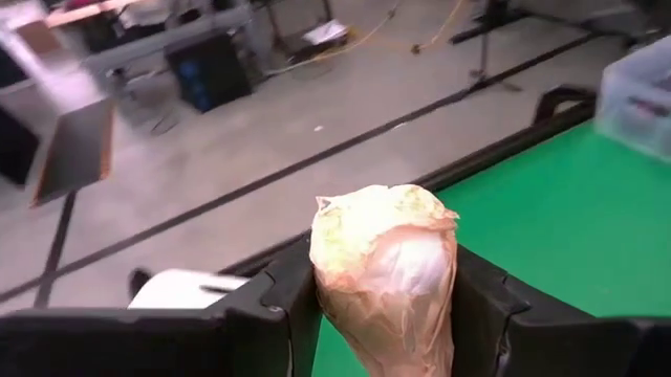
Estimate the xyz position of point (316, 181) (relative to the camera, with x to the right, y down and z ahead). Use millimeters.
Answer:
(-114, -52, 1739)

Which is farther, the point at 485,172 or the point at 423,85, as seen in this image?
the point at 423,85

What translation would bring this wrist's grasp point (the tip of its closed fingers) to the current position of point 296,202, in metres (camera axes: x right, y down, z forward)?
(-0.216, 0.033, 1.552)

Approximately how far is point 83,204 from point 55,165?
0.683 meters

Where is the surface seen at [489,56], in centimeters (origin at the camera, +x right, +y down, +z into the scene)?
(102.9, -92.9, 230.2)

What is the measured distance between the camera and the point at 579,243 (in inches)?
13.53

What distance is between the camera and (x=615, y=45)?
2.088 meters

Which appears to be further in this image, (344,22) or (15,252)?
(344,22)

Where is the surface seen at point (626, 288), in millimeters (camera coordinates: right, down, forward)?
(260, 87, 303)

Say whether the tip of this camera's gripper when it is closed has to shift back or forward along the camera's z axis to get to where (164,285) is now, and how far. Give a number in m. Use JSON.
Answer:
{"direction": "forward", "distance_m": 0.209}

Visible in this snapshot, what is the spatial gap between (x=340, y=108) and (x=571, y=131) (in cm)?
181.5

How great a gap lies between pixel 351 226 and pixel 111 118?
10.902ft

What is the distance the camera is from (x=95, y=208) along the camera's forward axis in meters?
1.957

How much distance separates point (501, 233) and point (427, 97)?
73.06 inches

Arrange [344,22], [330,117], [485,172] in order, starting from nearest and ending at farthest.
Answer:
[485,172] < [330,117] < [344,22]

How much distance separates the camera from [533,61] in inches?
84.77

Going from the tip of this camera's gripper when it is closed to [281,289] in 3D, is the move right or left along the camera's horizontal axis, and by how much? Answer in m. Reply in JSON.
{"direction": "left", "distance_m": 0.022}

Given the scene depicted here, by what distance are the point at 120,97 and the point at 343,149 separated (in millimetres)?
2150

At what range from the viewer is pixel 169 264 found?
154.8cm

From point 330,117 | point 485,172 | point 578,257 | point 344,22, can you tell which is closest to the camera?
point 578,257

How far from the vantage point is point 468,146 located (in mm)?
1701

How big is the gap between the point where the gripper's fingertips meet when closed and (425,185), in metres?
0.334

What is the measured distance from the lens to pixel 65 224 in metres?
1.901

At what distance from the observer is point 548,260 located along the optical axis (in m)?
0.337

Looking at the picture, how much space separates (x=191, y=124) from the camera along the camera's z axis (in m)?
2.433

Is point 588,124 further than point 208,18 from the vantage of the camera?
No

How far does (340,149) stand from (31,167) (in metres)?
2.321
